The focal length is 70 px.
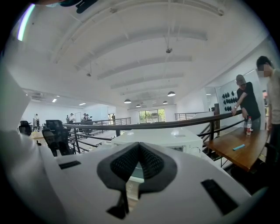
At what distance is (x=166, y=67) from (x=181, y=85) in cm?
224.8

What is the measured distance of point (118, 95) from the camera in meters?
6.050

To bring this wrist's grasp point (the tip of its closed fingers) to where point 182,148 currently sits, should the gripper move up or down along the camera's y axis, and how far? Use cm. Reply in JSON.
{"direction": "down", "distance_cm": 9.7}

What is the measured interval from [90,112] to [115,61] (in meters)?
5.664

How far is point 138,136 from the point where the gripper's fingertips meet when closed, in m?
0.263

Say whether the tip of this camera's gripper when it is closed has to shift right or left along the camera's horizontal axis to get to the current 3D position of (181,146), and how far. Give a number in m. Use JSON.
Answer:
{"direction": "right", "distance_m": 0.169}

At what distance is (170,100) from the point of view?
246.07 inches

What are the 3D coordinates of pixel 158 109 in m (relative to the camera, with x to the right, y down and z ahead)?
(1.787, -0.053, 6.485)

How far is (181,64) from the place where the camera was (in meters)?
2.736

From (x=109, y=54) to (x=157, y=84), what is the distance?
3830 mm

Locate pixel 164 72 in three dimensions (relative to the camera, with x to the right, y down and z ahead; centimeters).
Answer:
(146.5, -230.0, 351.6)

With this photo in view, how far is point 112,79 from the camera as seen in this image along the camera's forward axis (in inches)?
156.02

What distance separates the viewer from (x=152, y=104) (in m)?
6.611

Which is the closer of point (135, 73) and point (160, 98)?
point (135, 73)

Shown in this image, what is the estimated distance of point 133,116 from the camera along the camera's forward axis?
704.2 cm

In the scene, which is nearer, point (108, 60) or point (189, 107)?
point (108, 60)

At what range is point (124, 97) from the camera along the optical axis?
649.9cm

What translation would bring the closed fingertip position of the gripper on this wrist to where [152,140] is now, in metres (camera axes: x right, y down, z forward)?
(0.060, 0.081, 0.173)

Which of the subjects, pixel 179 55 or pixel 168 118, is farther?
pixel 168 118

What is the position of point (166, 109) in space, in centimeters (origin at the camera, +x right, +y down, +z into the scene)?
(251.7, -5.2, 633.2)

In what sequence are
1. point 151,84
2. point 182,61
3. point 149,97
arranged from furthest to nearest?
point 149,97, point 151,84, point 182,61

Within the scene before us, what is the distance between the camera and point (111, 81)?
413.5cm

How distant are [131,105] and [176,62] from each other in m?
5.567

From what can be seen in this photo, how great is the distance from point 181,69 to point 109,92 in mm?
5445

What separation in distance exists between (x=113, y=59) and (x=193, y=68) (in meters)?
4.026

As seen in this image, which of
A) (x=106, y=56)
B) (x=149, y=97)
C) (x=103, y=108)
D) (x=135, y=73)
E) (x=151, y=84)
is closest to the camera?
(x=106, y=56)

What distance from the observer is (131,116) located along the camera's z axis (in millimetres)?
7173
